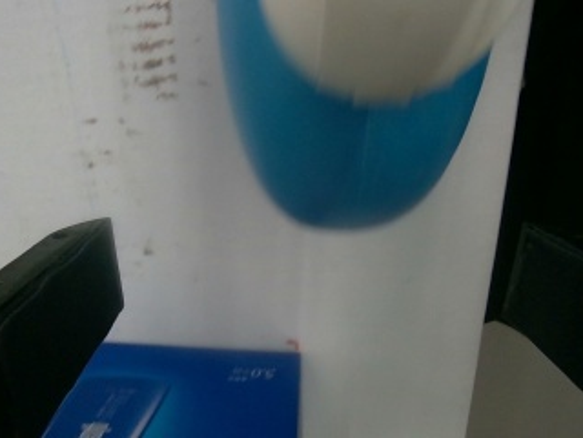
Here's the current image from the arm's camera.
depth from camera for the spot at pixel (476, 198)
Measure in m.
It's about 0.280 m away.
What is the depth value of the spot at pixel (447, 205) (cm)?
About 28.2 cm from the camera.
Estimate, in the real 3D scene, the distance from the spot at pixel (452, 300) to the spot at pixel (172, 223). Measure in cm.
Around 21.9 cm.
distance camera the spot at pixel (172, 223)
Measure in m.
The spot at pixel (172, 223) sits about 0.294 m away.
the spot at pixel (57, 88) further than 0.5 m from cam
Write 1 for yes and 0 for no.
0
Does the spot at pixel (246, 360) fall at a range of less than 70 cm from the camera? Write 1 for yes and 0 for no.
1
